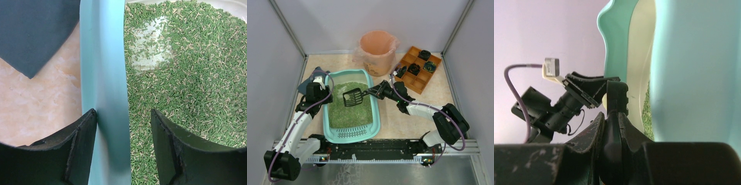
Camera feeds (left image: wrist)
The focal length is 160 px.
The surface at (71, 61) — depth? Roughly 26.3cm from the viewpoint.
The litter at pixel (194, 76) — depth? Roughly 26.5cm from the viewpoint.
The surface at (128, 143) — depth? Roughly 11.3cm from the viewpoint.
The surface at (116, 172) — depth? Roughly 11.6cm from the viewpoint.
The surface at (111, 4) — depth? Roughly 11.1cm from the viewpoint.
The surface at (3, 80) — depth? Roughly 25.2cm from the viewpoint.
